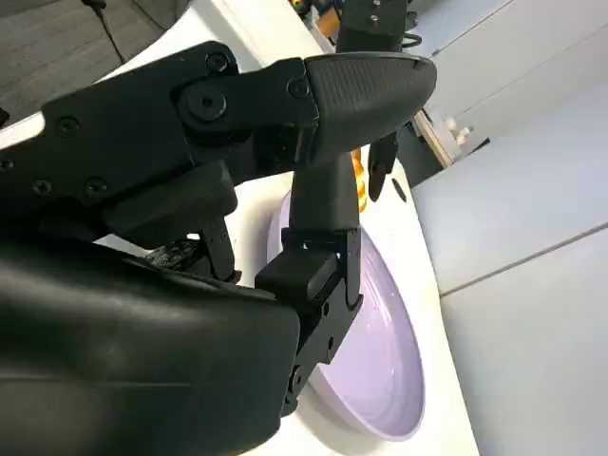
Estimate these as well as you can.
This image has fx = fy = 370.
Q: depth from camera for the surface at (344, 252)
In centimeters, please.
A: 12.2
